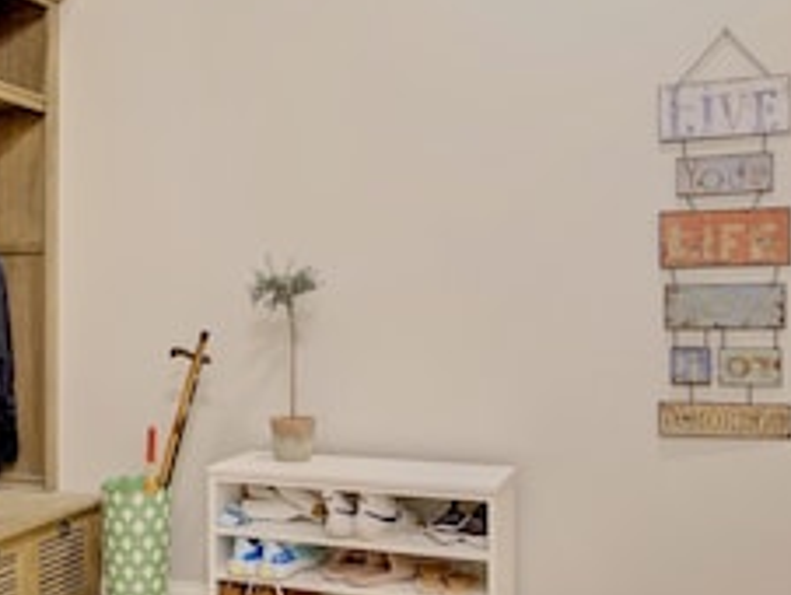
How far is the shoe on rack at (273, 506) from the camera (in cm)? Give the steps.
Edge pixels: (233, 503), (311, 501)
True span ≈ 22.4 cm
Apparent span = √((311 − 233)² + (503 − 501)²) = 78 px
Focal length ≈ 1000 px
Depth = focal length × true span / apparent span = 1000 × 22.4 / 78 = 287.2 cm
